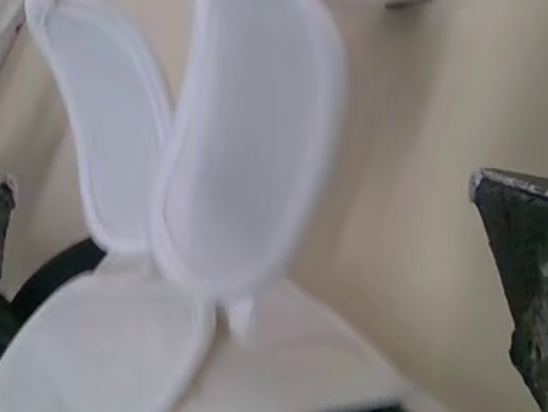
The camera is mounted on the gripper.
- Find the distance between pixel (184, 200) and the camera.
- 6.7 inches, roughly.
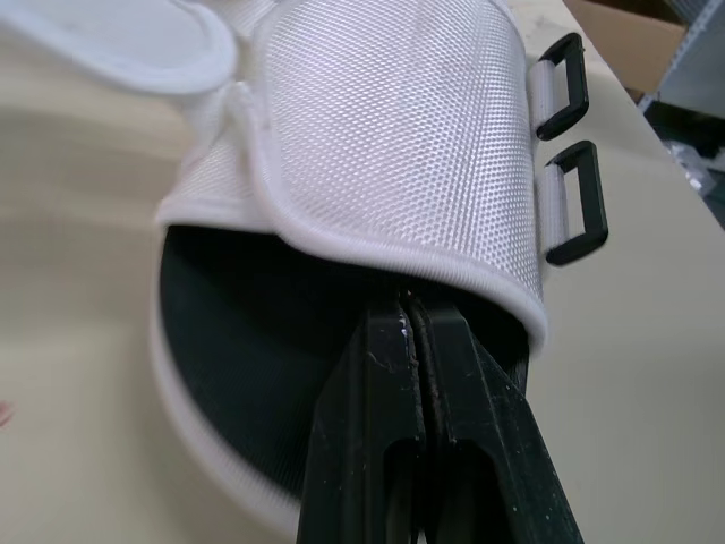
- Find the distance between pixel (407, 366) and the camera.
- 2.6 inches, roughly.
